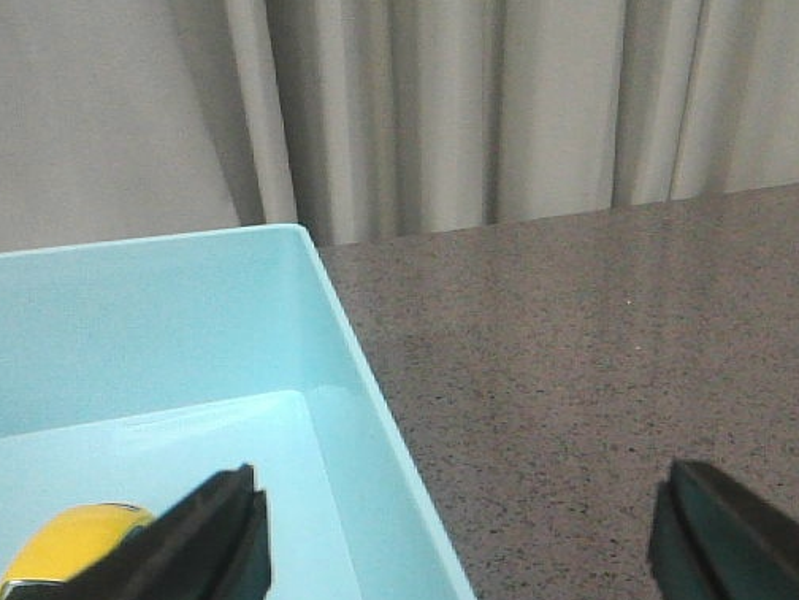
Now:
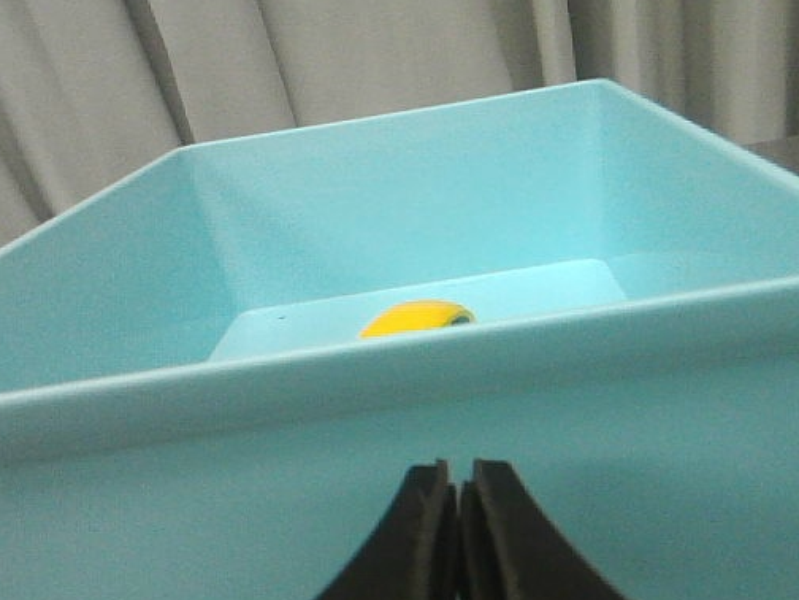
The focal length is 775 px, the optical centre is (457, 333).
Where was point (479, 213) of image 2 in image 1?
[171, 347]
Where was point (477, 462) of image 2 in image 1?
out of view
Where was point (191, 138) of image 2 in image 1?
out of view
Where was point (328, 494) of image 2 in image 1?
out of view
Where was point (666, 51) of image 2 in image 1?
[377, 135]
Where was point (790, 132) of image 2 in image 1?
[488, 220]
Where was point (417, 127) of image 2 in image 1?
[96, 263]
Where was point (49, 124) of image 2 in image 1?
out of view
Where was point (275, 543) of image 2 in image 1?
out of view
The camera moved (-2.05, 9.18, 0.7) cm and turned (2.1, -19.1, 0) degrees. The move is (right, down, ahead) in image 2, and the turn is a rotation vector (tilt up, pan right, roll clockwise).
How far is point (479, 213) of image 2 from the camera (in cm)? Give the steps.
Match in image 1: (171, 347)
Lens distortion: small
With the camera's turn undone = (171, 347) rotated by (-2.1, 19.1, 0) degrees = (441, 374)
Shift in y = 374 - 213 = 161 px
Pixels from centre = 374 - 333 = 41 px
Depth = (focal length * move down - pixels from centre * move ahead) / shift = (775 * 9.18 - 41 * 0.7) / 161 = (7114.5 - 28.7) / 161 = 7085.8 / 161 = 44.0 cm
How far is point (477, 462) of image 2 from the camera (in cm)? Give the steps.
Match in image 1: out of view, so can't triangulate
Depth by eye ≈ 12.0 cm
